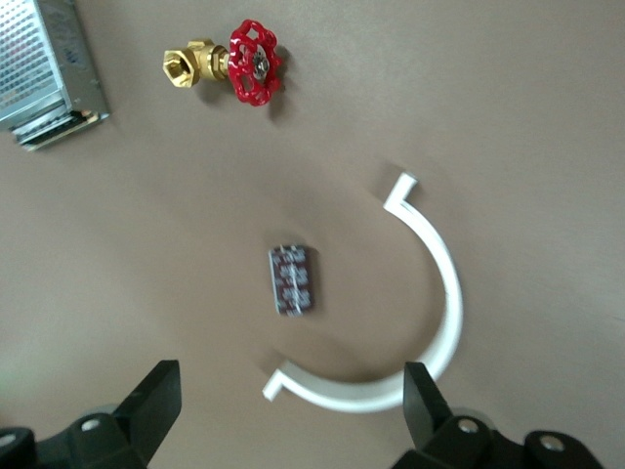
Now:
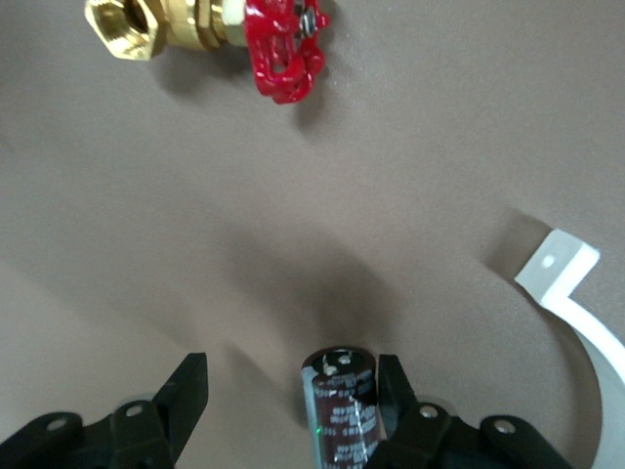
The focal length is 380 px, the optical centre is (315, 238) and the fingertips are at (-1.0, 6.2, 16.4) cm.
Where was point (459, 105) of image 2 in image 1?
[355, 103]
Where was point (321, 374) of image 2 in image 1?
[278, 252]
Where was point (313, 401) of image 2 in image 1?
[272, 266]
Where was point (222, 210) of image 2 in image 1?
[231, 166]
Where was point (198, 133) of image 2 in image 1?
[219, 124]
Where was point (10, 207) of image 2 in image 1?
[123, 168]
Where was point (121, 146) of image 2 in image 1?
[180, 132]
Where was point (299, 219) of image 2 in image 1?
[272, 170]
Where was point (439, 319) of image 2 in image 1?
[346, 224]
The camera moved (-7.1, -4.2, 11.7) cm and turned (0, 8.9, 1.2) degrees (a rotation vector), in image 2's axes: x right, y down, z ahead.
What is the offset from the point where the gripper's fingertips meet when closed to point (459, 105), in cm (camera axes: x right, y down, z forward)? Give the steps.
Same point in image 1: (355, 103)
Lens distortion: small
With the camera's turn undone = (355, 103) rotated by (0, -8.9, -1.2) degrees = (293, 103)
Disparity in x = 293 - 459 = -166 px
Pixels from centre = 293 - 315 = -22 px
Depth = (focal length * move right - pixels from centre * move ahead) / disparity = (380 * (-7.1) - (-22) * 11.7) / (-166) = (-2698 - (-257.4)) / (-166) = -2440.6 / (-166) = 14.7 cm
Right of the camera = (x - centre x) * depth / focal length = (459 - 315) * 14.7 / 380 = 5.6 cm
Down from the camera = (y - centre y) * depth / focal length = (105 - 238) * 14.7 / 380 = -5.1 cm
From the fingertips = (right, down, depth) - fingertips = (5.6, -5.1, 14.7) - (-1.0, 6.2, 16.4) = (6.6, -11.3, -1.7) cm
Between the fingers? no
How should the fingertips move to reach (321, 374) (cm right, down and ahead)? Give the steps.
Same point in image 1: (278, 252)
Lens distortion: small
With the camera's turn undone = (278, 252) rotated by (0, -8.9, -1.2) degrees = (217, 254)
Disparity in y = 254 - 374 = -120 px
Pixels from centre = 254 - 238 = 16 px
Depth = (focal length * move down - pixels from centre * move ahead) / disparity = (380 * (-4.2) - 16 * 11.7) / (-120) = (-1596 - 187.2) / (-120) = -1783.2 / (-120) = 14.9 cm
Right of the camera = (x - centre x) * depth / focal length = (321 - 315) * 14.9 / 380 = 0.2 cm
Down from the camera = (y - centre y) * depth / focal length = (374 - 238) * 14.9 / 380 = 5.3 cm
From the fingertips = (right, down, depth) - fingertips = (0.2, 5.3, 14.9) - (-1.0, 6.2, 16.4) = (1.2, -0.9, -1.5) cm
Between the fingers? yes
